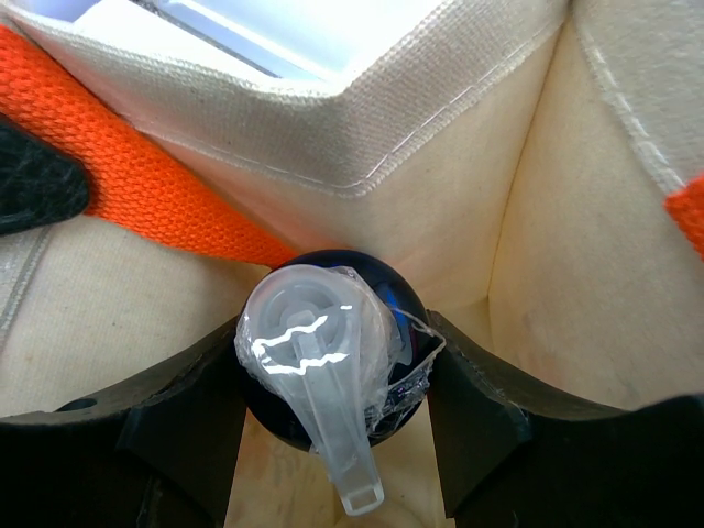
(1) Where along the depth axis is the surface at (188, 372), counting from the camera in inches?
Solution: 3.9 in
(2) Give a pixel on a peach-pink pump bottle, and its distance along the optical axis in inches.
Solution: Peach-pink pump bottle not visible
(3) The orange handle at (144, 198) — depth in inches?
Solution: 4.4 in
